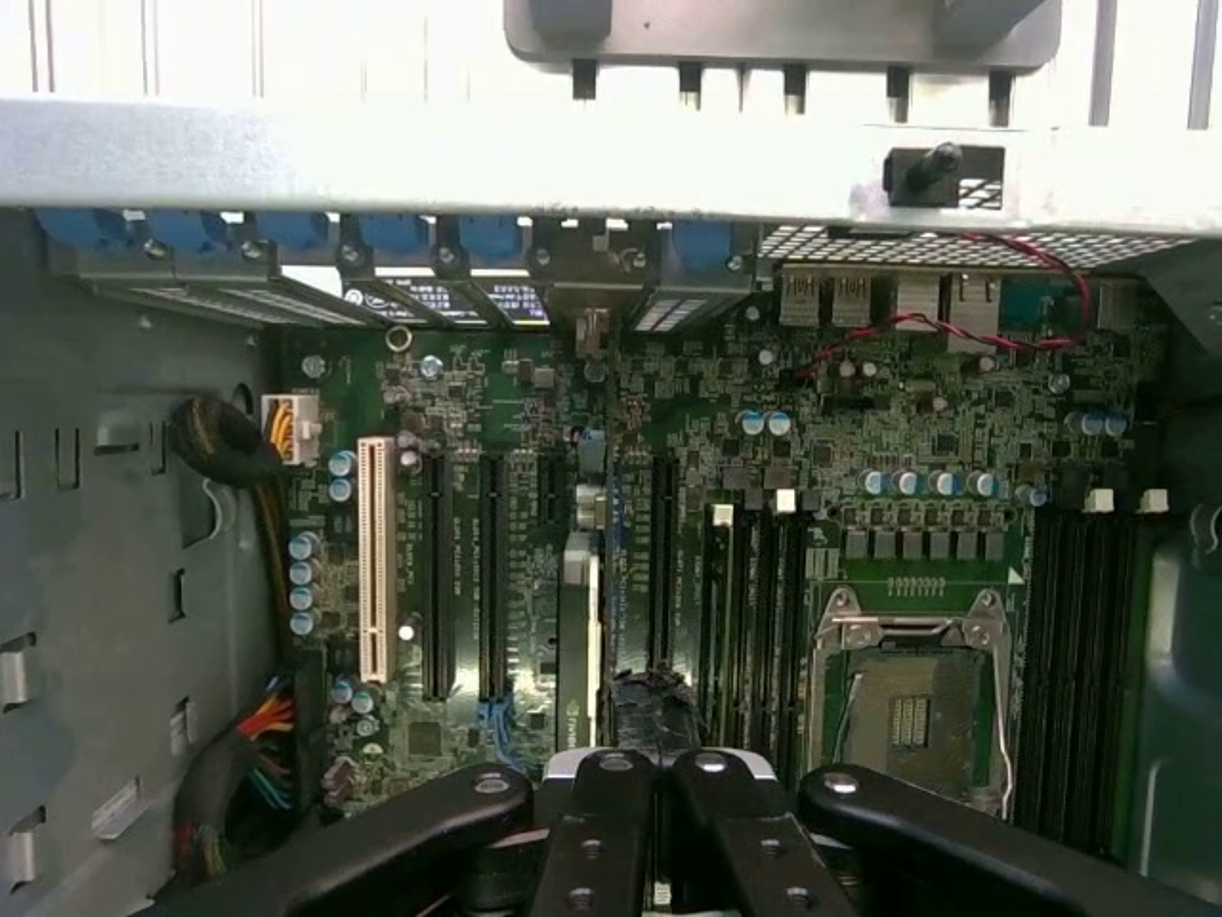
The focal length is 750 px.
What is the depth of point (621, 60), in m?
0.280
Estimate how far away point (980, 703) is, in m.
0.284
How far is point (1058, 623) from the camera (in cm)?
28.0
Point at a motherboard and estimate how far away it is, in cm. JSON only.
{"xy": [766, 516], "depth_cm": 27.3}
